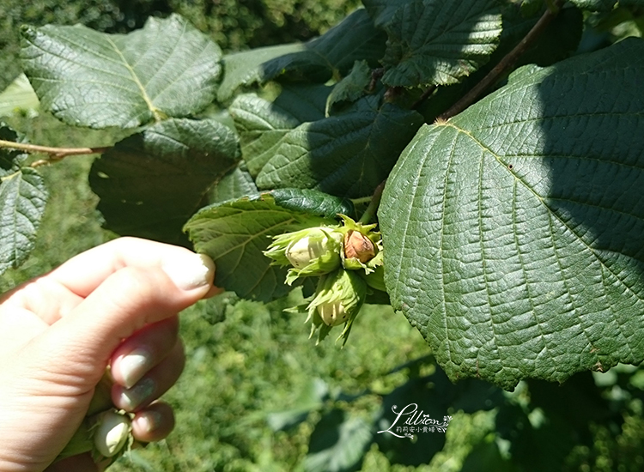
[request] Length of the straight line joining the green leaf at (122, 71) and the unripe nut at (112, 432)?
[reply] ~0.123 m.
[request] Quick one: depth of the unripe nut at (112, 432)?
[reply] ~0.293 m.
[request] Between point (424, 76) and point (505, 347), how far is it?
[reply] ~0.085 m.
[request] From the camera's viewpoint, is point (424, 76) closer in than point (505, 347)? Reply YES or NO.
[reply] NO.
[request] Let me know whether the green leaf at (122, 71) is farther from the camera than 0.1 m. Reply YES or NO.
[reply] YES.
